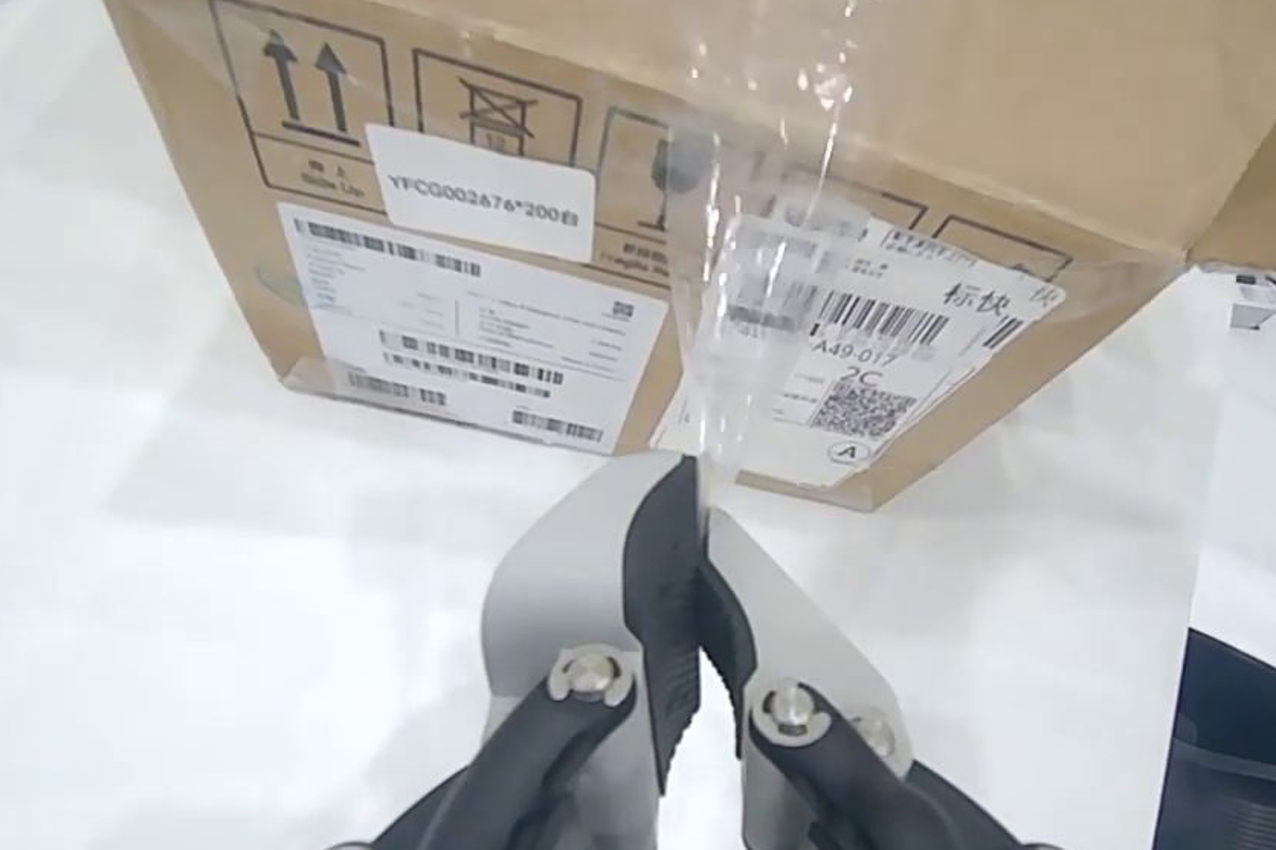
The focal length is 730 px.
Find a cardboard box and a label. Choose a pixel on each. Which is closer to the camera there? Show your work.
Cardboard box: at (406, 22), depth: about 13.2 cm
Label: at (420, 324), depth: about 21.8 cm
Comparison: 13.2 < 21.8
Closer to the camera: cardboard box
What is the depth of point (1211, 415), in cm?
38.8
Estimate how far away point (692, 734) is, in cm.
25.8
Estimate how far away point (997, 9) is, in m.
0.142
